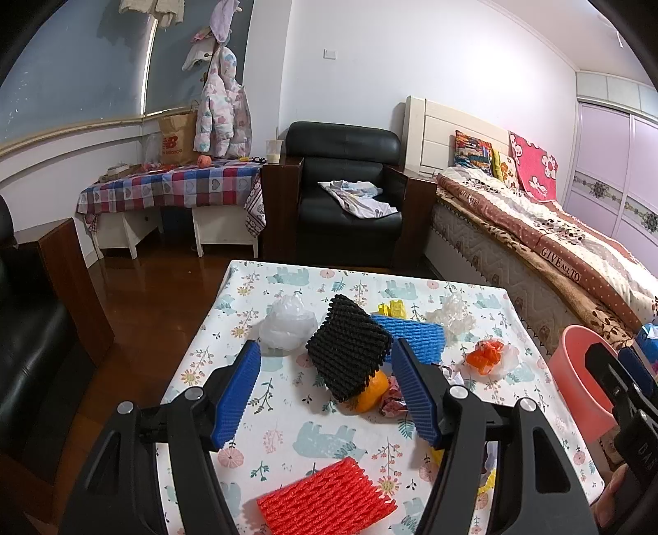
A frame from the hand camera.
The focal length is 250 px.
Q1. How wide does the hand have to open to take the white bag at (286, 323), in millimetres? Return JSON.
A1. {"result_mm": 62}

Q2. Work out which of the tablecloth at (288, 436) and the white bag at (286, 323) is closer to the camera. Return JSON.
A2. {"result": "tablecloth"}

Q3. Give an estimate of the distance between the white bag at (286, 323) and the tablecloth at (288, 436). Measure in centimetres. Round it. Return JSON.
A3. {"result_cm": 12}

